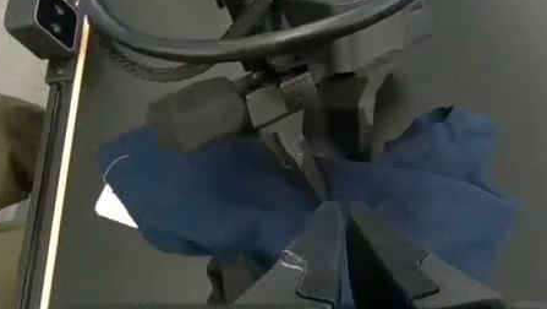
Estimate the extra distance from the camera to the point at <525, 14> compared with the point at <468, 206>. Reply in plain English.
3.4 in.
Need depth of the point at <528, 207> from the camera. Reply in plain English.
Its depth is about 10.1 in.
I need to know which is nearer the camera, the point at <231, 44> or the point at <145, 85>. Reply in plain English.
The point at <231, 44> is closer.
